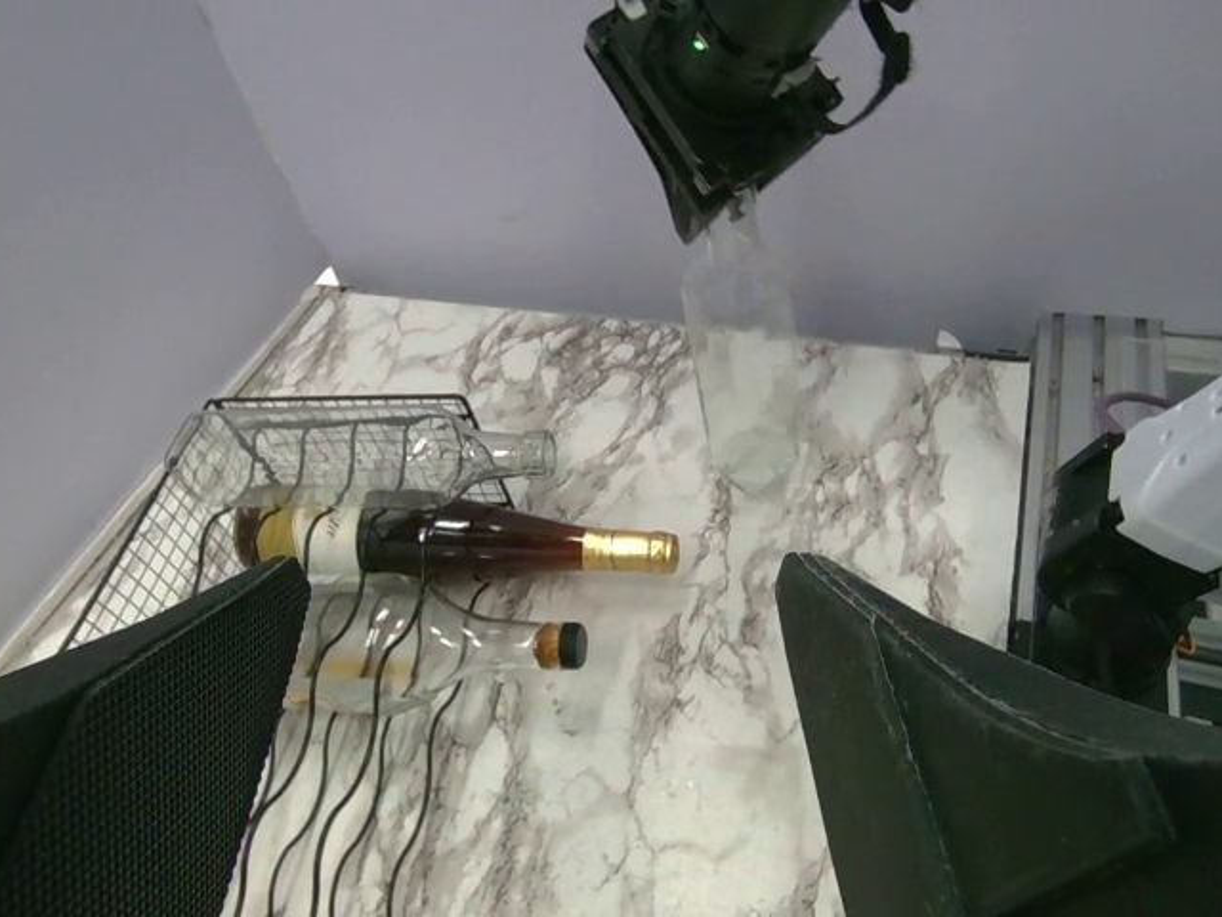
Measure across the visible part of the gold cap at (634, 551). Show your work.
Physical span: about 6.4 cm
Edge pixels: (582, 548), (678, 554)
Span in pixels = sqrt((678 - 582)^2 + (554 - 548)^2) = 96 px
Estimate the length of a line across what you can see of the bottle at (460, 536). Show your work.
Physical span: about 32.0 cm
Edge pixels: (235, 532), (676, 540)
Span in pixels = sqrt((676 - 235)^2 + (540 - 532)^2) = 441 px
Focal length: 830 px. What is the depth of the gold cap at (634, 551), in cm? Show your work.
Distance from the camera = focal length * physical span / span in pixels = 830 * 6.4 / 96 = 55.3 cm
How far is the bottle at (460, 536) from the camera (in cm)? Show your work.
Distance from the camera = focal length * physical span / span in pixels = 830 * 32.0 / 441 = 60.2 cm
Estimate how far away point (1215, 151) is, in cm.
55.3
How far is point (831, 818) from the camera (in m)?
0.122
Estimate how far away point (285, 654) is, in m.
0.139
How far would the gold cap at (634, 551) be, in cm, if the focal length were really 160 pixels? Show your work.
Distance from the camera = focal length * physical span / span in pixels = 160 * 6.4 / 96 = 10.7 cm
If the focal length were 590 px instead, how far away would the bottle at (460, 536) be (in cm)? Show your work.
Distance from the camera = focal length * physical span / span in pixels = 590 * 32.0 / 441 = 42.8 cm
